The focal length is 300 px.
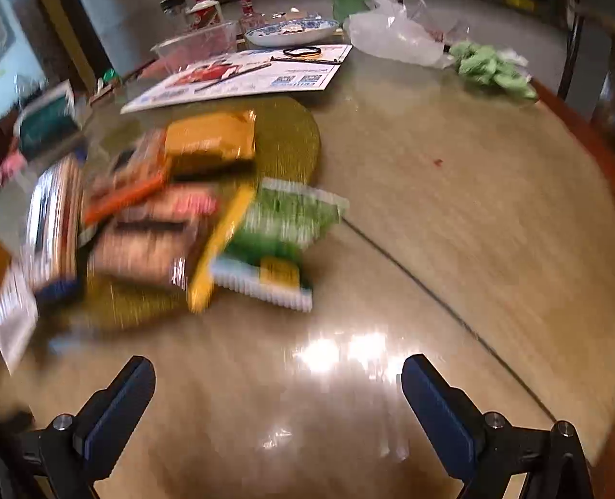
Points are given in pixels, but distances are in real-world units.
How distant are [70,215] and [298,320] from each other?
178mm

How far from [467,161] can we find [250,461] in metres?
0.266

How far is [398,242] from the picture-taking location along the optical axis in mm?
183

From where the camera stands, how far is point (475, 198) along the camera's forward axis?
19.7 centimetres

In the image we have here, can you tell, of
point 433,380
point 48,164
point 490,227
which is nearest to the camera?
point 433,380

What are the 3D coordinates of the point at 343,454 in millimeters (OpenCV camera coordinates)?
(19, 95, 115)

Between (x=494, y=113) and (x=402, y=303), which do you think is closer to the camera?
(x=402, y=303)

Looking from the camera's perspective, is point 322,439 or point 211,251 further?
point 211,251

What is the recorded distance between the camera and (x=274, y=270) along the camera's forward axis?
136 mm

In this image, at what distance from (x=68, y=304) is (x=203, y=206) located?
0.442 ft

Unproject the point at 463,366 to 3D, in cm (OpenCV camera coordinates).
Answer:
(8.3, 5.9, 13.1)

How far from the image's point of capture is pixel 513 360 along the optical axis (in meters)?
0.127

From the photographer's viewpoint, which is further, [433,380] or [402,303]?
[402,303]

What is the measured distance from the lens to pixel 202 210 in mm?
159

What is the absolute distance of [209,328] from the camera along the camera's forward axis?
16.4cm

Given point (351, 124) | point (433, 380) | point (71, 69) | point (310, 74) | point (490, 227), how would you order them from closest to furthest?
point (433, 380) → point (490, 227) → point (351, 124) → point (310, 74) → point (71, 69)

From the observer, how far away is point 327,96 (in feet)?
0.999

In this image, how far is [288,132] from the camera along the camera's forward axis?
0.795 feet

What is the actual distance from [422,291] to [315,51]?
395 millimetres

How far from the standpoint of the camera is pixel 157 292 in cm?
16.2

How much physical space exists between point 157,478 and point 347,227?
0.194m

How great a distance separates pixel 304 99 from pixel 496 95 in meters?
0.255

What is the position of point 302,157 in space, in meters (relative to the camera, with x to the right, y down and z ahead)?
(-0.003, -0.070, 0.218)
